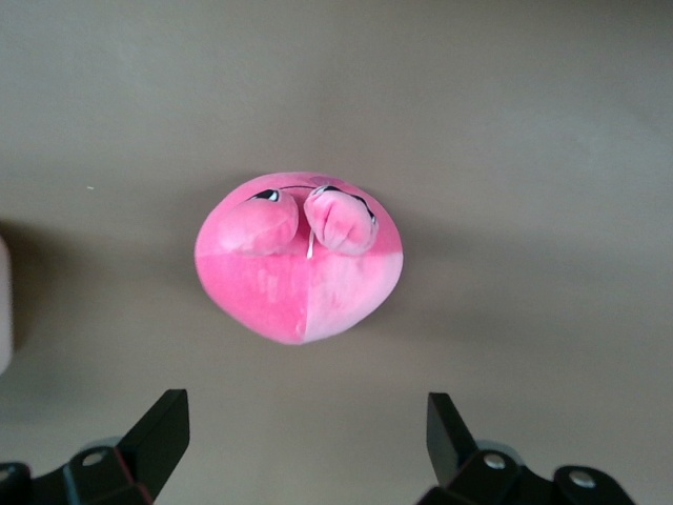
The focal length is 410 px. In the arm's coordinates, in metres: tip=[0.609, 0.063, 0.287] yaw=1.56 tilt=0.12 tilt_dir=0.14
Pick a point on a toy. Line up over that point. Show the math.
Toy: pixel (299, 268)
Spot straight below the gripper: (319, 283)
Gap right in the image ≈ -0.015 m
Gap up in the image ≈ 0.012 m
Image right, in the arm's axes = (cos(yaw), sin(yaw)) = (cos(1.56), sin(1.56)) = (0.011, 1.000)
Image up, in the arm's axes = (-sin(yaw), cos(yaw)) = (-1.000, 0.011)
Move = gap right × image right + gap up × image up = -0.015 × (0.011, 1.000) + 0.012 × (-1.000, 0.011) = (-0.012, -0.015) m
Goal = tip + move = (0.609, 0.063) + (-0.012, -0.015) = (0.597, 0.048) m
Length of the move = √((-0.012)² + (-0.015)²) = 0.019 m
Lined up to begin with (within 0.02 m)? 0.019 < 0.02, so yes
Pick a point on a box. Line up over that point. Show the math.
Box: pixel (4, 305)
Spot straight below the gripper: (319, 283)
Gap right in the image ≈ -0.340 m
Gap up in the image ≈ -0.053 m
Image right, in the arm's axes = (cos(yaw), sin(yaw)) = (cos(1.56), sin(1.56)) = (0.011, 1.000)
Image up, in the arm's axes = (-sin(yaw), cos(yaw)) = (-1.000, 0.011)
Move = gap right × image right + gap up × image up = -0.340 × (0.011, 1.000) + (-0.053) × (-1.000, 0.011) = (0.049, -0.341) m
Goal = tip + move = (0.609, 0.063) + (0.049, -0.341) = (0.658, -0.278) m
Length of the move = √(0.049² + (-0.341)²) = 0.345 m
Lined up to begin with (within 0.02 m)? 0.345 ≥ 0.02, so no
